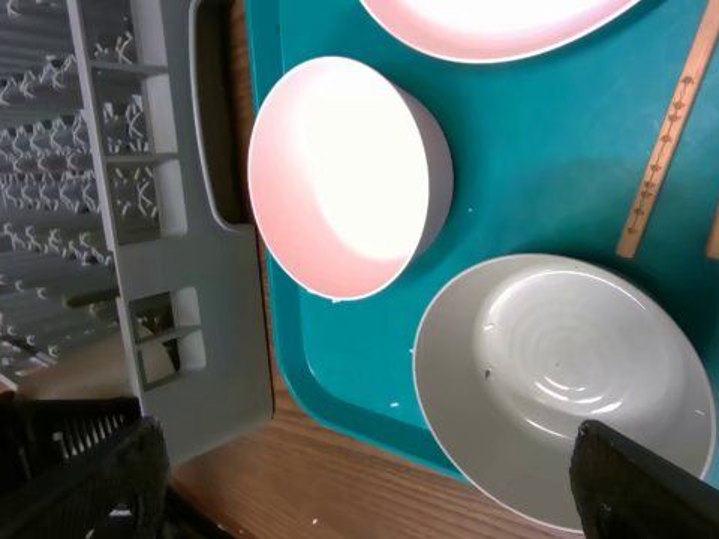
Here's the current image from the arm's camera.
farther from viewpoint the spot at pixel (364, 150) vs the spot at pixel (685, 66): the spot at pixel (364, 150)
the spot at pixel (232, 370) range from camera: 361 mm
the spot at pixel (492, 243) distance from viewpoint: 245 mm
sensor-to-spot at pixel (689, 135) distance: 184 mm
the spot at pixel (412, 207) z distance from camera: 265 mm
